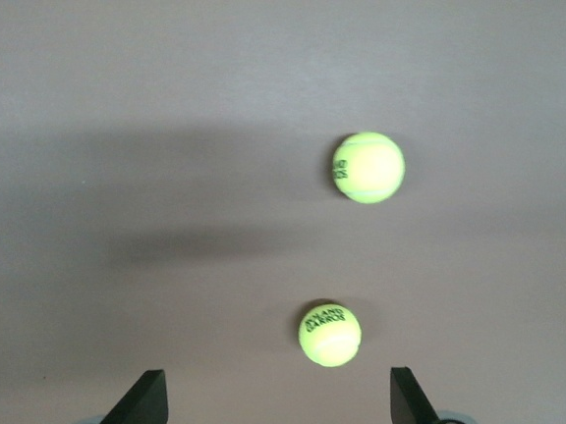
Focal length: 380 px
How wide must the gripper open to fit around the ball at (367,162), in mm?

roughly 68 millimetres

